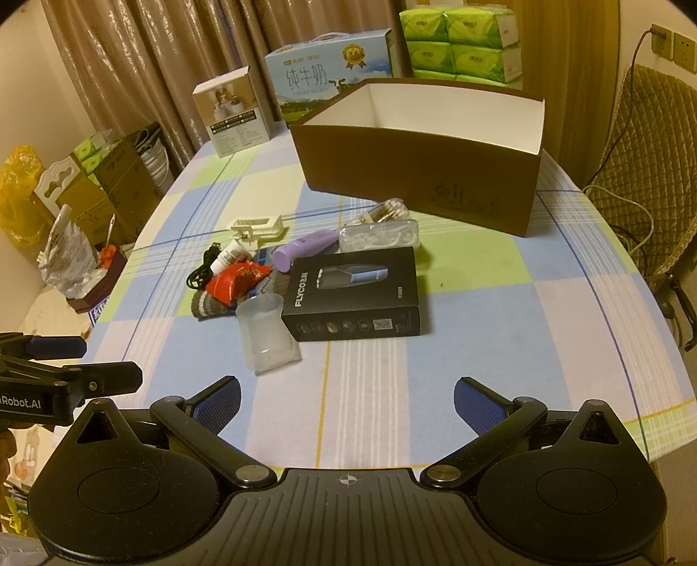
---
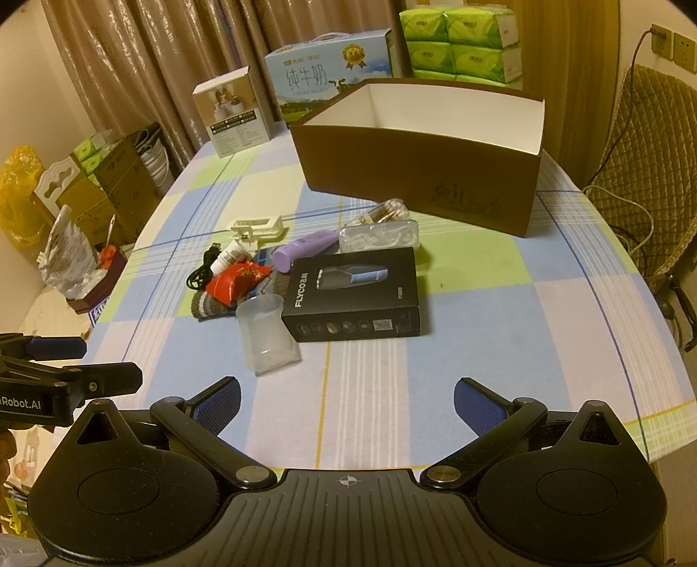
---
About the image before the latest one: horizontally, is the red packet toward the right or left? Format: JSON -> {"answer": "left"}
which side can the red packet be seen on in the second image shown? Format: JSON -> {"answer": "left"}
